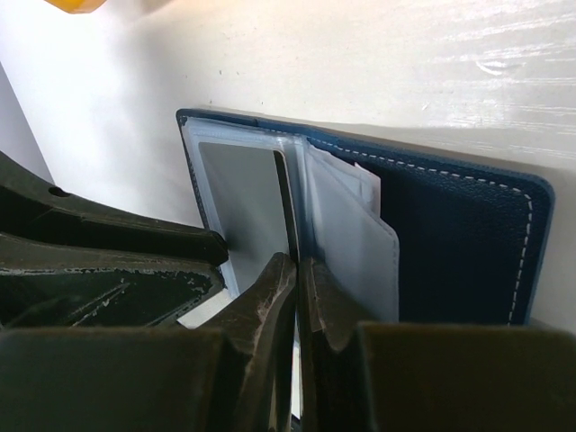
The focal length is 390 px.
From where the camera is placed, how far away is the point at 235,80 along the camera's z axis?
0.155m

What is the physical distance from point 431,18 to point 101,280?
14.7 cm

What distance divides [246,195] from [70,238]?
0.269 feet

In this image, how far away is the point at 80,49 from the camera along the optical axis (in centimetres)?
26.6

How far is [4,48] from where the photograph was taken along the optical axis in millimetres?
439

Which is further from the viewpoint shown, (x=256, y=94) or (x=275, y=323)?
(x=256, y=94)

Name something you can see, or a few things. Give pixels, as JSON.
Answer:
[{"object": "clear sleeves", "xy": [349, 234]}]

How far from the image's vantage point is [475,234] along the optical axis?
0.323ft

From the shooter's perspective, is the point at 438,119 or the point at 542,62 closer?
the point at 542,62

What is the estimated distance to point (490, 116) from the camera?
0.088m

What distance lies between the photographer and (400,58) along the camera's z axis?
9.9 centimetres

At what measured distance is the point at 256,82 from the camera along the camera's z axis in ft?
0.477

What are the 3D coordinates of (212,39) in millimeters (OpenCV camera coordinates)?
(-30, -70, 154)

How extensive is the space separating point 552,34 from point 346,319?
0.071 m

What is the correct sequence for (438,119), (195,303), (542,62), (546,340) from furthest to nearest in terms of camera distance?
(195,303)
(438,119)
(542,62)
(546,340)

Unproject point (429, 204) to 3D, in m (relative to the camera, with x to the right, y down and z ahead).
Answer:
(0.039, -0.003, 0.105)

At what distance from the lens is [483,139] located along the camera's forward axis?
92mm

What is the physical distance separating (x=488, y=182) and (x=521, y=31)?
3.3cm
